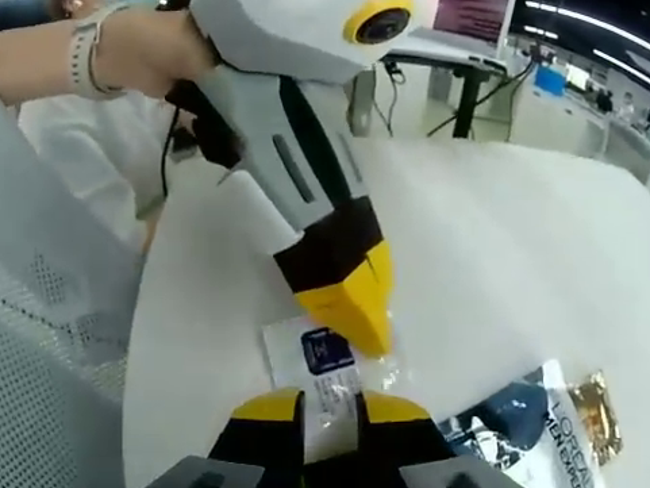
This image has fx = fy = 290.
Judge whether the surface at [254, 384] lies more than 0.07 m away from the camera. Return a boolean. true
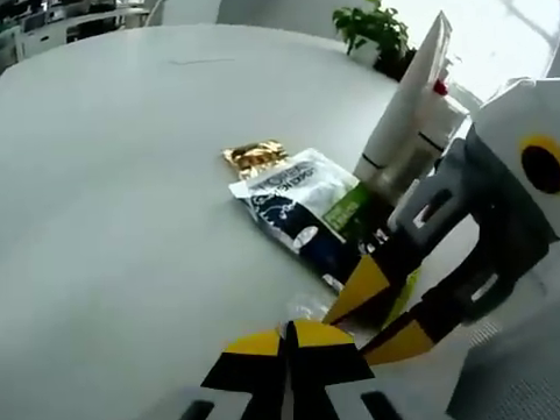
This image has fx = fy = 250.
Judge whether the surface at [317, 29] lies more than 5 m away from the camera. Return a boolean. false
